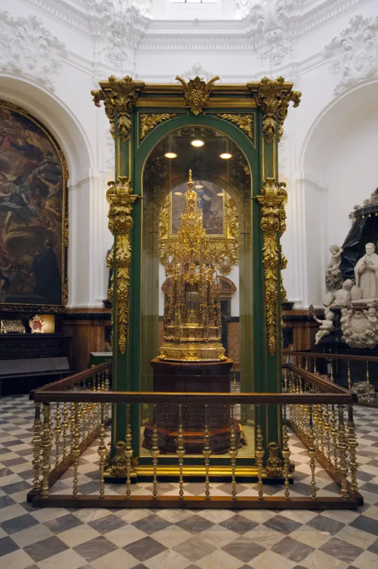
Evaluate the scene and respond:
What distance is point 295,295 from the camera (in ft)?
36.7

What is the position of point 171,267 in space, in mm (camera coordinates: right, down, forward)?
(-236, -234, 5779)

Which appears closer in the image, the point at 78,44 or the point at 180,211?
the point at 180,211

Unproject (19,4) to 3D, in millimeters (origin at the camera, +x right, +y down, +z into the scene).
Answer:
(-3913, -6487, 9917)

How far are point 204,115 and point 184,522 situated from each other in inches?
159

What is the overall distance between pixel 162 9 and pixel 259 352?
1168 cm

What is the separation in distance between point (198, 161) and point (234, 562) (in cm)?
432

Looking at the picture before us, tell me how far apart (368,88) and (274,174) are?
288 inches

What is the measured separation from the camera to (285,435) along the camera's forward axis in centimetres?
404

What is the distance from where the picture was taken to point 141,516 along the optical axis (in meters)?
3.77

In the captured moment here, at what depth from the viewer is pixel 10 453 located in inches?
218

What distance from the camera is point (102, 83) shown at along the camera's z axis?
4.65 metres

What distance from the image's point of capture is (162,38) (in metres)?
11.9

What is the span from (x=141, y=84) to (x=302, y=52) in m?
8.52

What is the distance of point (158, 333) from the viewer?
5641 millimetres

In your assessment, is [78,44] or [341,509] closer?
[341,509]

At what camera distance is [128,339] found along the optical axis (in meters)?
4.61

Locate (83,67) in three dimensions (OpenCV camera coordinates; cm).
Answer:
(-273, -561, 1112)

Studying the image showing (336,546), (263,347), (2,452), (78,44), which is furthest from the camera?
(78,44)

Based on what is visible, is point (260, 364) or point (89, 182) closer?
point (260, 364)

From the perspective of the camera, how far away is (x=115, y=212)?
15.1 ft

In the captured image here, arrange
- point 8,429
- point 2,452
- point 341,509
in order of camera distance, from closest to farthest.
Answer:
1. point 341,509
2. point 2,452
3. point 8,429

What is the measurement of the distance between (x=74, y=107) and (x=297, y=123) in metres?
5.80
